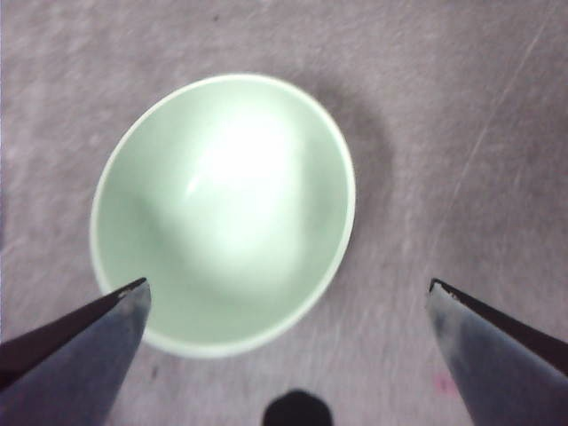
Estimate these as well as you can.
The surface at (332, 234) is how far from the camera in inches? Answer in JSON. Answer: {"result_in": 7.6}
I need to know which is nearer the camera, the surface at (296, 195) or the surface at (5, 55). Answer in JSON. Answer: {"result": "surface at (296, 195)"}
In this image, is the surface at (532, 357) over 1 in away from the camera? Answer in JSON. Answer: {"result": true}
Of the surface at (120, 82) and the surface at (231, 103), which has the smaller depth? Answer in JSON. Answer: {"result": "surface at (231, 103)"}
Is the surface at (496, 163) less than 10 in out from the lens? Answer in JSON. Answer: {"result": true}
